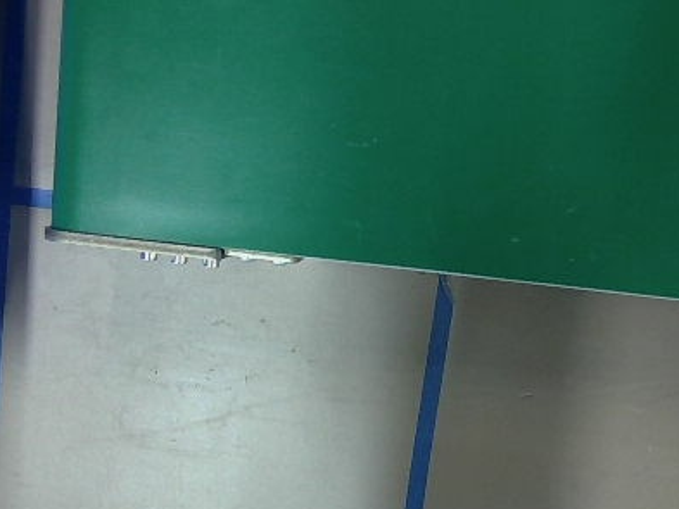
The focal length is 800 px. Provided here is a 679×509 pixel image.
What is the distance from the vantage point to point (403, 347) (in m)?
0.431

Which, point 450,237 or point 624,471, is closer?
point 450,237

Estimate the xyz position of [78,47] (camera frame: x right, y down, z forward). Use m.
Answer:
(-0.112, -0.089, 0.358)

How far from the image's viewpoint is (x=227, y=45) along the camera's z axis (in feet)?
1.167

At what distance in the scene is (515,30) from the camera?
34.9cm

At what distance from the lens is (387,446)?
0.436 meters

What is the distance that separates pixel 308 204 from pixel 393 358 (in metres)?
0.116

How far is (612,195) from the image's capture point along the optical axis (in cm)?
35.1

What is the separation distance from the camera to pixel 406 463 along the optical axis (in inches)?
17.17

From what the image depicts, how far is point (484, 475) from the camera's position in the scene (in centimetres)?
43.4

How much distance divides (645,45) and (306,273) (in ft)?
0.655

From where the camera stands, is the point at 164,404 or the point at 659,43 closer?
the point at 659,43

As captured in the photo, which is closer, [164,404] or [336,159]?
[336,159]

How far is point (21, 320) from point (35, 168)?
8.2cm

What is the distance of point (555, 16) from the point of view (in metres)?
0.348

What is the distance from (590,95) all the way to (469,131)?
0.181ft

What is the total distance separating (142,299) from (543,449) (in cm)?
23.3

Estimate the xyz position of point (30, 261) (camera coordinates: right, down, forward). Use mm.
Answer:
(-164, 4, 438)

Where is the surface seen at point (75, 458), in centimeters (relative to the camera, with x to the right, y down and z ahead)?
(-14.6, 11.3, 44.5)

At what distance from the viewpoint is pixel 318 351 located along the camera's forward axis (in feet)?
1.422

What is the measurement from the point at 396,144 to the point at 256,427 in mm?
181
